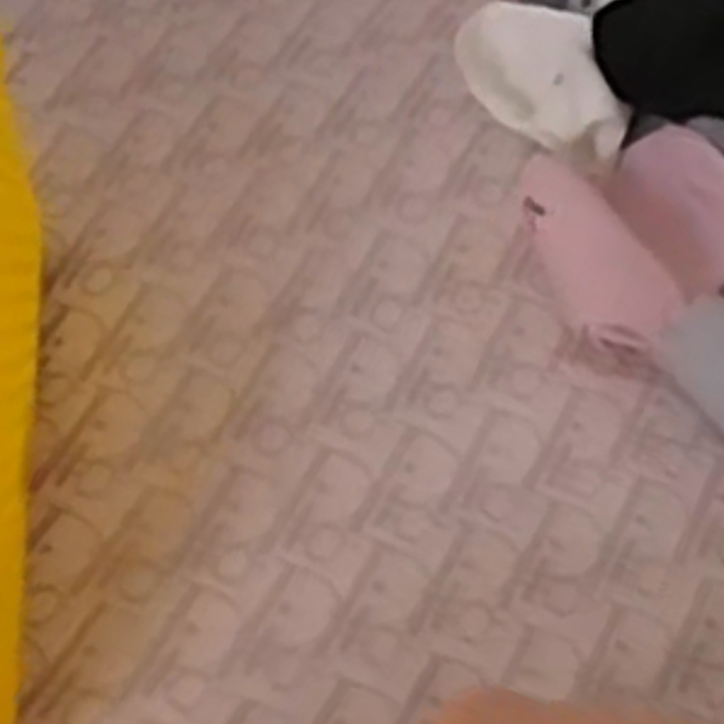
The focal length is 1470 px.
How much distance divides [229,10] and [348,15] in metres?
0.056

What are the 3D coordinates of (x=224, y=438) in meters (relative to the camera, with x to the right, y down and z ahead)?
(-0.052, 0.030, 0.577)

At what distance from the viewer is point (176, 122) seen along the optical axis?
2.196 feet

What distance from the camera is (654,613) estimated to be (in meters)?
0.524

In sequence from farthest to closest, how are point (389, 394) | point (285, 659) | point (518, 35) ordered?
point (518, 35) > point (389, 394) > point (285, 659)

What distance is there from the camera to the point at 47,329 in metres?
0.612

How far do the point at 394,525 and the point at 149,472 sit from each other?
9.7cm

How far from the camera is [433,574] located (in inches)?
21.46

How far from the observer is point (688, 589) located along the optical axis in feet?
1.735

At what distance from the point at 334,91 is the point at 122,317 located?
0.144m

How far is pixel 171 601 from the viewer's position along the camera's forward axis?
0.544 meters

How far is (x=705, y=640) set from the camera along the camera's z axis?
51.8 centimetres

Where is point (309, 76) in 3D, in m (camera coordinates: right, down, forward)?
(-0.022, -0.128, 0.673)

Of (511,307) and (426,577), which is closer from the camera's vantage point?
(426,577)

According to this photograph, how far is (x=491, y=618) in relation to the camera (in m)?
0.531

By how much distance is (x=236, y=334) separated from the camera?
60.3 cm

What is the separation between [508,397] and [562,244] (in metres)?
0.067

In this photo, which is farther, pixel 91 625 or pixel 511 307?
pixel 511 307

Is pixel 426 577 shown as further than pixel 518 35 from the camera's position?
No

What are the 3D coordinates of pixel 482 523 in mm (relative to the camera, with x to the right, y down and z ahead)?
(46, 61, 555)

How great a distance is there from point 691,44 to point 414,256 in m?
0.147

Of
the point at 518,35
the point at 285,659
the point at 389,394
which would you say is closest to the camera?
the point at 285,659

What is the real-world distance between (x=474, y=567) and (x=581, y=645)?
0.051 m
